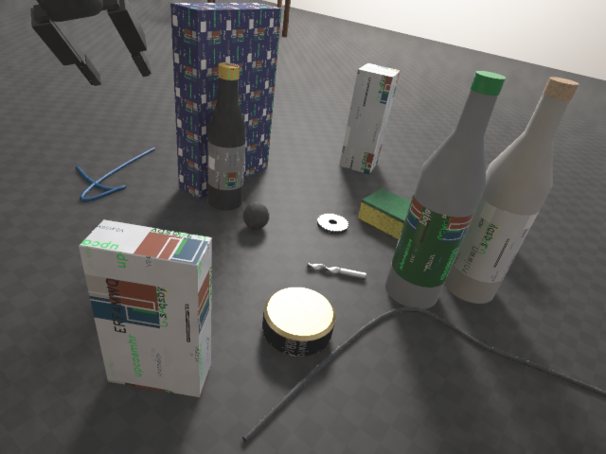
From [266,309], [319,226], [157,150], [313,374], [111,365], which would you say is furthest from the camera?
[157,150]

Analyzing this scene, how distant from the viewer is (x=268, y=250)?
0.626 metres

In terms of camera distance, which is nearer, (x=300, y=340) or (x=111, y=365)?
(x=111, y=365)

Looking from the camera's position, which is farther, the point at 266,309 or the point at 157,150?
the point at 157,150

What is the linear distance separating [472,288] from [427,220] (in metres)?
0.152

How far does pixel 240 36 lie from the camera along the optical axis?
2.100 ft

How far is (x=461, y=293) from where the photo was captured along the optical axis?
1.921 ft

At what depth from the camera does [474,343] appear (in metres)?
0.518

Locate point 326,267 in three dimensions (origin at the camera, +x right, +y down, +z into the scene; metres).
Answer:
(0.034, 0.058, 0.594)

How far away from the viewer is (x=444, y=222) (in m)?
0.482

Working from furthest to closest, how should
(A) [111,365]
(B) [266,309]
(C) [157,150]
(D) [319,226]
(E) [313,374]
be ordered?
(C) [157,150], (D) [319,226], (B) [266,309], (E) [313,374], (A) [111,365]

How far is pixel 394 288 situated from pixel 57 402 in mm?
406

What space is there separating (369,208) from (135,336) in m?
0.450

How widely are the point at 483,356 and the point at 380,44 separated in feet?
7.182

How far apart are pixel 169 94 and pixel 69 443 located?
39.30 inches

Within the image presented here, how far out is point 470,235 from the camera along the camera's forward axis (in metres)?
0.551

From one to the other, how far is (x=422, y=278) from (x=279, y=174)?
0.408 metres

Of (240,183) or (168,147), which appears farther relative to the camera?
(168,147)

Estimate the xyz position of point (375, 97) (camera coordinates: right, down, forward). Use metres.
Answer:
(0.142, -0.254, 0.809)

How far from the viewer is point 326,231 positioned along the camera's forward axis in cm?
68.7

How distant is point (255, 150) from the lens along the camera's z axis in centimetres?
79.3

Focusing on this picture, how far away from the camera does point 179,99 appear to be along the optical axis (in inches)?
25.47

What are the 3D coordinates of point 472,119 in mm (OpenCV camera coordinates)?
(181, -114, 438)
